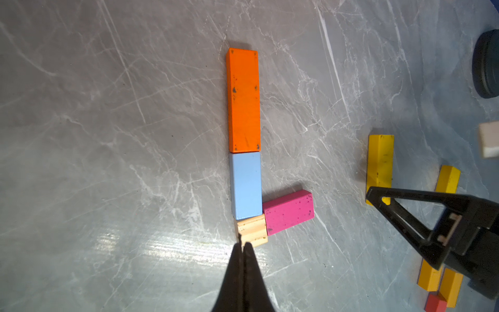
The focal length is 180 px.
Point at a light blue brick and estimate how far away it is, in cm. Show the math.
Location: (246, 186)
Endpoints: (244, 152), (247, 218)
Size in the image = √((247 − 244)² + (218 − 152)²) = 66 px
True size ≈ 6.0 cm
Depth = focal length × true size ÷ size in the image = 180 × 6.0 ÷ 66 = 16.4 cm
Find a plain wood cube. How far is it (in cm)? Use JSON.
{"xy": [252, 229], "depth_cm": 17.5}
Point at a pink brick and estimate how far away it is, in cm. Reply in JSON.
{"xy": [288, 212], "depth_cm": 18.7}
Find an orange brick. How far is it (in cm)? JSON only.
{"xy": [243, 99], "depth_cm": 16.3}
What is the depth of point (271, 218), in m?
0.181
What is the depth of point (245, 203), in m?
0.170
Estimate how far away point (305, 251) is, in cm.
21.7
